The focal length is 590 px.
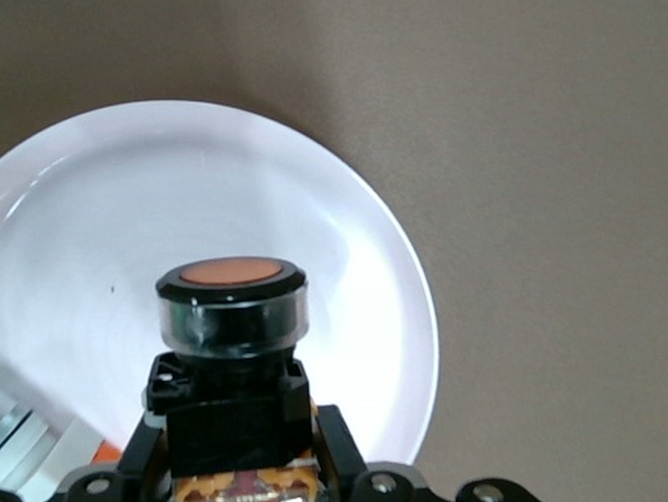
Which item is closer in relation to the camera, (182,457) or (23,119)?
(182,457)

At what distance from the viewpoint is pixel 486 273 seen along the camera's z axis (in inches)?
9.02

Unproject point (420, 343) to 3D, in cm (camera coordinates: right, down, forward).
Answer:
(3.1, 3.3, 21.9)

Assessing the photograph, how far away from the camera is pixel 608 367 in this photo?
24.3cm

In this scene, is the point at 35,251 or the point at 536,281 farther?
the point at 536,281

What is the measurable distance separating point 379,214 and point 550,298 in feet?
0.26

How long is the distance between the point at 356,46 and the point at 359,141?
0.111 ft

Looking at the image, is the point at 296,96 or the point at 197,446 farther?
the point at 296,96

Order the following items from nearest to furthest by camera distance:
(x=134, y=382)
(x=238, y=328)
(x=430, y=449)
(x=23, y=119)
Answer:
(x=238, y=328), (x=23, y=119), (x=134, y=382), (x=430, y=449)

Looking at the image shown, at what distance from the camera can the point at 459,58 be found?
0.21 m

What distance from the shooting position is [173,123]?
0.633ft

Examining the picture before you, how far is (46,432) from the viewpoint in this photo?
207 mm

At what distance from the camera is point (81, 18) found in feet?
0.63

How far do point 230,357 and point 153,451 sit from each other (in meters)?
0.03

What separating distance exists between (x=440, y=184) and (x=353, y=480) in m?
0.13

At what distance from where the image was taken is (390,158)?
0.707ft

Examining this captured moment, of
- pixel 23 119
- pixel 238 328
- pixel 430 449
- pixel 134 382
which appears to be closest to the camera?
pixel 238 328

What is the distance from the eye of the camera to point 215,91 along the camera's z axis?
204 mm

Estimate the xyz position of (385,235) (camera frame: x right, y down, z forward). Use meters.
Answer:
(0.018, -0.006, 0.210)

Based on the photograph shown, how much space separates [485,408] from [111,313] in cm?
15.1

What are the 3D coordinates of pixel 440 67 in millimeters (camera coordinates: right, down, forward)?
(38, -66, 210)

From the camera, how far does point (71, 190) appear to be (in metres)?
0.20

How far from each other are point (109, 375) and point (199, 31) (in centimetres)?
13.2
